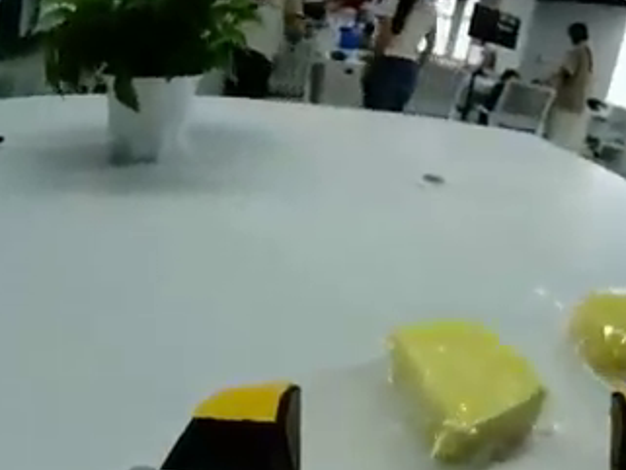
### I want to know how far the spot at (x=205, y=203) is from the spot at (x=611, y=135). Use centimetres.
501.5 centimetres

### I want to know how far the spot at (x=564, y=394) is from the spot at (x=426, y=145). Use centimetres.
71.2 centimetres

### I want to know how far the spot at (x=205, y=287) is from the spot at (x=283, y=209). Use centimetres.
18.1 centimetres

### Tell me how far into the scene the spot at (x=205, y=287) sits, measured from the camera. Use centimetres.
34.9 centimetres

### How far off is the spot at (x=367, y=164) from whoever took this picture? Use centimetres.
69.7 centimetres

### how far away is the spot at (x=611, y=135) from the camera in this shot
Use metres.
3.824 metres

